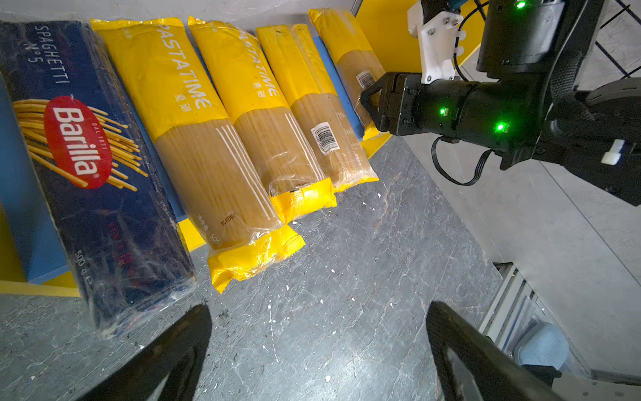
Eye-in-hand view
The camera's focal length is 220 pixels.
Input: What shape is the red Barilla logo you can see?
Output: The red logo is an oval.
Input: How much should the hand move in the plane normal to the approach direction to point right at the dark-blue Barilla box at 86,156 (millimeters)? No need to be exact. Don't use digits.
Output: One hundred seventy-three millimetres to the left; thirty-three millimetres up.
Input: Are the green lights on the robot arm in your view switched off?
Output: No, they're lit.
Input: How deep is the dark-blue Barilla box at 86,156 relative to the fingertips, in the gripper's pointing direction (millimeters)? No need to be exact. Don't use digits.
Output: One hundred two millimetres.
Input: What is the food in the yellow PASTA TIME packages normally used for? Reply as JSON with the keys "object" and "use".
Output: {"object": "pasta", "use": "cooking and eating as a meal"}
